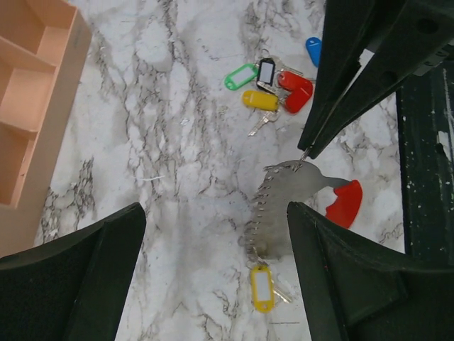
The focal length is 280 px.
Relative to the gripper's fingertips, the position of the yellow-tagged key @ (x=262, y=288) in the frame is lower.
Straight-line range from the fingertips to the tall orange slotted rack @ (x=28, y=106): 288 millimeters.
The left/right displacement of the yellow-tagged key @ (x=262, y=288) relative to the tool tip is 42 millimeters right.
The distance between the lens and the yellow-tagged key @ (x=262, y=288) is 299 millimeters.
